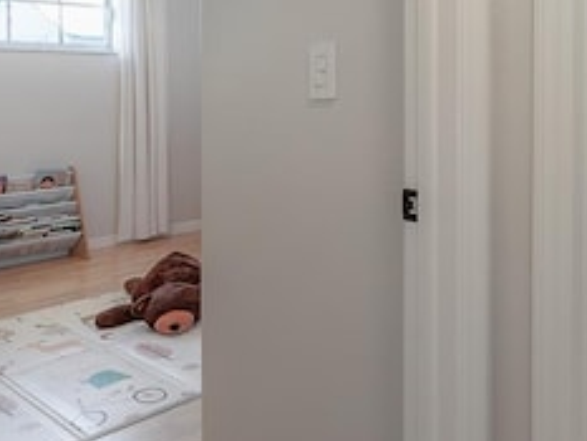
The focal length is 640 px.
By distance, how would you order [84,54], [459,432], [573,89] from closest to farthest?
[573,89]
[459,432]
[84,54]

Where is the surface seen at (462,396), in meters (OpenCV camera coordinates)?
(0.29, 0.29, 1.08)

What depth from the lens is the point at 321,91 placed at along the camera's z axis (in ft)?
4.51

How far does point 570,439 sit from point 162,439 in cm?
166

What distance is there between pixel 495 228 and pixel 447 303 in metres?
0.15

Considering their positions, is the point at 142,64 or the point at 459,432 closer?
the point at 459,432

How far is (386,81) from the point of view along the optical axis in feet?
4.04

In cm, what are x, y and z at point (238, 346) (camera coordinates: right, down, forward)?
(-11, 30, 176)

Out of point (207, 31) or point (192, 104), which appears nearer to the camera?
point (207, 31)

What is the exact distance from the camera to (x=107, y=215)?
5365 millimetres

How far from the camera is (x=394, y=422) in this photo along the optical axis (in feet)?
4.40

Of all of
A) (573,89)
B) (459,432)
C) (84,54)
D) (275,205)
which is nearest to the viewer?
(573,89)

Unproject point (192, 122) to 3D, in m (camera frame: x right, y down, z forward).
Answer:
(-0.77, -0.86, 5.63)

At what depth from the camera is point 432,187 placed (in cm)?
105

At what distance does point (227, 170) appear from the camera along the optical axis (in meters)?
1.69

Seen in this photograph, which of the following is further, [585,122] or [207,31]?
[207,31]

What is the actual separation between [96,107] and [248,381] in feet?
12.8

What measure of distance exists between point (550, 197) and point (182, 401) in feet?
6.53

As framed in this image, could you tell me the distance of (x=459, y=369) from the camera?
1.08 metres

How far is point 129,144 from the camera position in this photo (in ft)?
17.3

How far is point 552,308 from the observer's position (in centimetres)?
99

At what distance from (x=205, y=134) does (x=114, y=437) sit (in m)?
1.20

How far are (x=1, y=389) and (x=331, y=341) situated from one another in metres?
1.87
